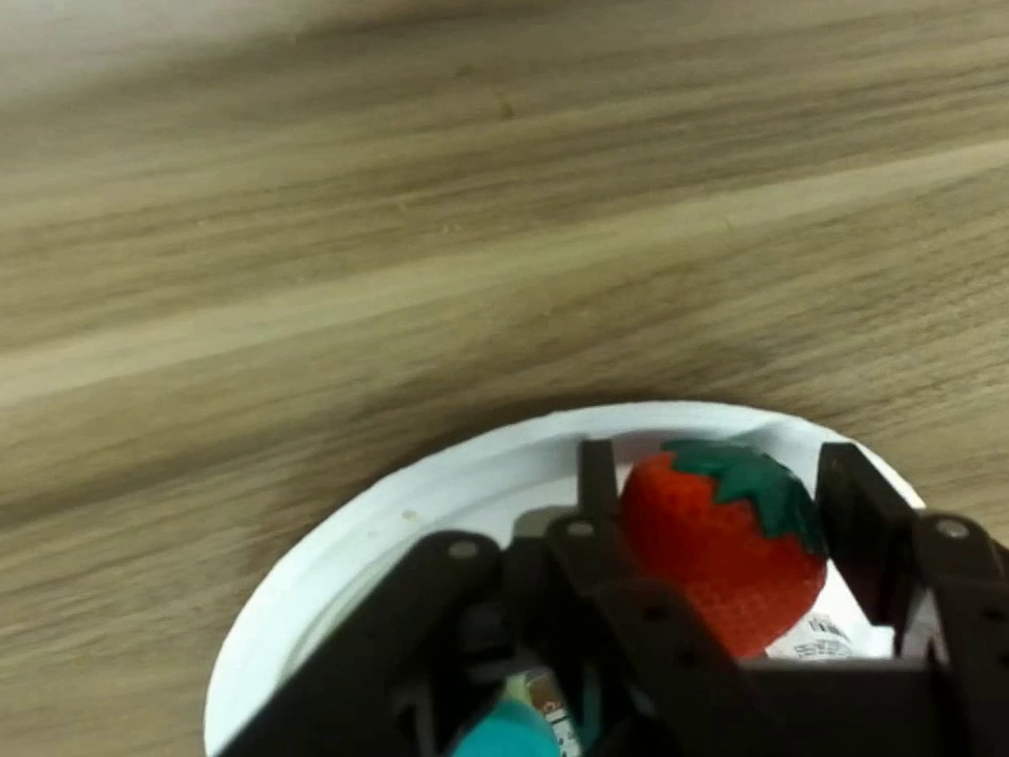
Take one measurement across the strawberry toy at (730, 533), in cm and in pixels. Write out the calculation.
Actual size ≈ 4.6 cm
Endpoints: (650, 454), (810, 611)
Size in pixels = √((810 - 650)² + (611 - 454)²) = 224 px
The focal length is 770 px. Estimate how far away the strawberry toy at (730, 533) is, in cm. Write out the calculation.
Distance from the camera = focal length × actual size / size in pixels = 770 × 4.6 / 224 = 15.8 cm
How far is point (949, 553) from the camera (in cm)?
11.8
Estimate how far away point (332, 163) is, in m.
0.15
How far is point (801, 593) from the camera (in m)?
0.15
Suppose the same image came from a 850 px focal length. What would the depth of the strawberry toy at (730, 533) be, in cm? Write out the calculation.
Distance from the camera = focal length × actual size / size in pixels = 850 × 4.6 / 224 = 17.5 cm
